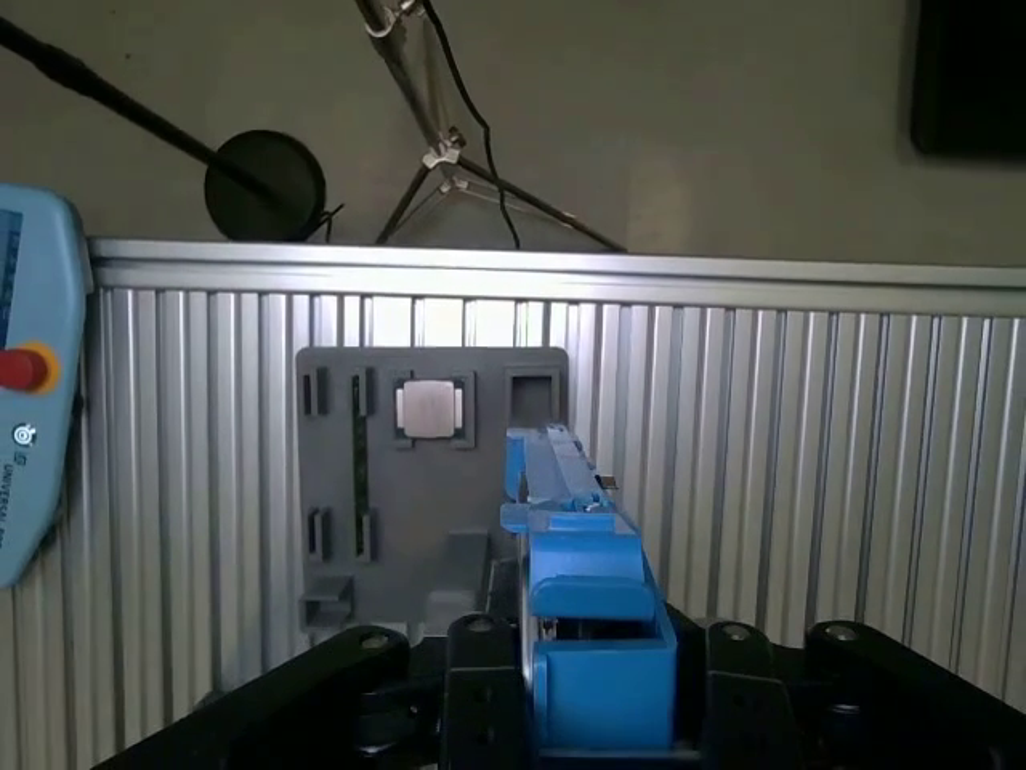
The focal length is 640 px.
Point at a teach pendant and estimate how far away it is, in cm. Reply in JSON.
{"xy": [26, 416], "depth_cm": 45.0}
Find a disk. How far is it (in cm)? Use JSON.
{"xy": [428, 409], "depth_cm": 46.7}
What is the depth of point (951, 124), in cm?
120.6
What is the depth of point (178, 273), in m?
0.478
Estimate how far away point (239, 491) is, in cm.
49.5
